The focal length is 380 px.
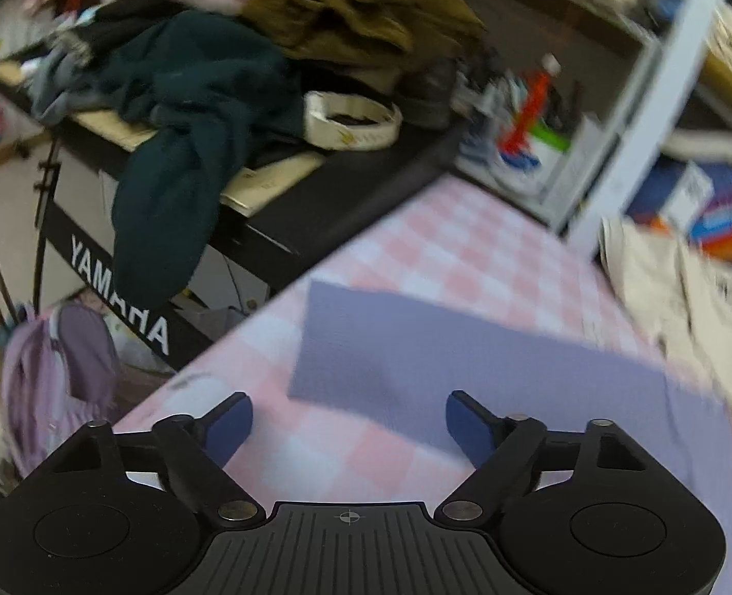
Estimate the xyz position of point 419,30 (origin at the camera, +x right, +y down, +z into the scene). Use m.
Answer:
(0.052, -0.251, 0.295)

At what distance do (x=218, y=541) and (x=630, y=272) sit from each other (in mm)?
455

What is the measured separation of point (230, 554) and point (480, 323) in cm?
20.9

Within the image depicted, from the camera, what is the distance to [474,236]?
1.134 feet

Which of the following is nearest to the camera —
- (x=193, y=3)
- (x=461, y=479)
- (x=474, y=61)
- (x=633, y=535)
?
(x=633, y=535)

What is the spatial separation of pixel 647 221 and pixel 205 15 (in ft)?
1.810

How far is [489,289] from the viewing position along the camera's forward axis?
11.33 inches

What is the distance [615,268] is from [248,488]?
42.0 centimetres

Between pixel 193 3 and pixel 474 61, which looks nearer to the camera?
pixel 193 3

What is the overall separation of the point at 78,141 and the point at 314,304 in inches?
13.10

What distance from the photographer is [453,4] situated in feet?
1.041

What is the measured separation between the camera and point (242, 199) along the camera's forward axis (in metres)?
0.248

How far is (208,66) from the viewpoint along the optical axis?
23.5 centimetres

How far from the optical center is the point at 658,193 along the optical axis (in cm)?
38.0

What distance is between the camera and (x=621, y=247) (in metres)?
0.366

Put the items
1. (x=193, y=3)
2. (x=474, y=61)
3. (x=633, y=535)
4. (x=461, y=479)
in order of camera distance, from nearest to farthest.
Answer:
(x=633, y=535), (x=461, y=479), (x=193, y=3), (x=474, y=61)

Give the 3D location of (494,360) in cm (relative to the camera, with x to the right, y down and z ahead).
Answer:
(7.5, 3.6, 21.4)

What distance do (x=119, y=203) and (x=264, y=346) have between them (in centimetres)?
18.6

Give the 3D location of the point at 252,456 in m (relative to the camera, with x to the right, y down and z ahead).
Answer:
(-0.046, 0.064, 0.141)

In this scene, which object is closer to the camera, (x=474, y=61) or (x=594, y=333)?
(x=594, y=333)

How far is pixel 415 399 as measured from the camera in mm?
184

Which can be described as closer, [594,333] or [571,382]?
[571,382]

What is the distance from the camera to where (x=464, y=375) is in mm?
200
